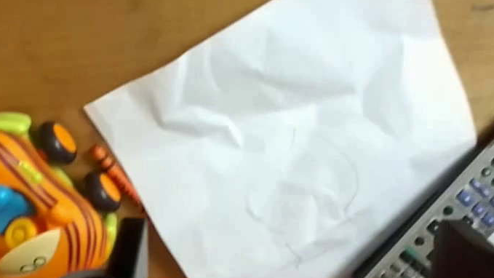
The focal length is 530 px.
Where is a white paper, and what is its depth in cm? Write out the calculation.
Pixel: (298, 134)
Opposite edges: (174, 256), (463, 90)
Size in the image = sqrt((463 - 174)^2 + (256 - 90)^2) = 333 px
Real size: about 21.7 cm
Depth = focal length * real size / size in the image = 530 * 21.7 / 333 = 34.5 cm
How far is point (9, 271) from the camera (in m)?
0.303
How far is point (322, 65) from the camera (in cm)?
32.7
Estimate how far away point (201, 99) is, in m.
0.328
